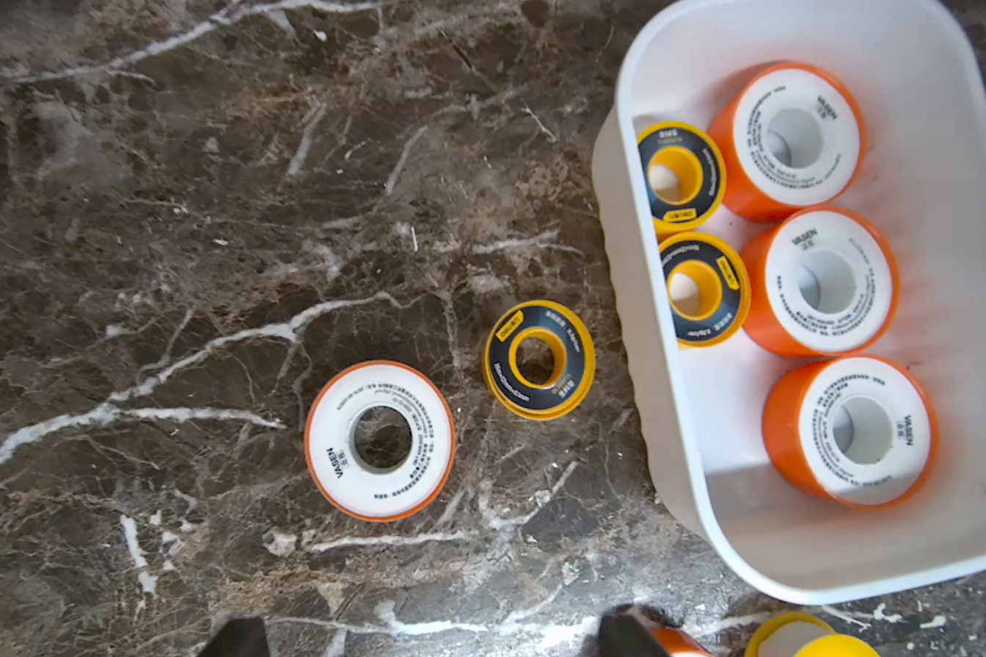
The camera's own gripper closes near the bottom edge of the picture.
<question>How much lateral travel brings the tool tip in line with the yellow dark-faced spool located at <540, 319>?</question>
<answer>Right: 0.056 m</answer>
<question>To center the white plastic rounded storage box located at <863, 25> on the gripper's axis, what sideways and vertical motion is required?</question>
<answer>Right: 0.208 m / up: 0.115 m</answer>
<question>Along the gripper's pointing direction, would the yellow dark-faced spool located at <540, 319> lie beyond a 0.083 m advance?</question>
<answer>Yes</answer>
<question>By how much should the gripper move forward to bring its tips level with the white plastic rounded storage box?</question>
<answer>Around 0.216 m</answer>
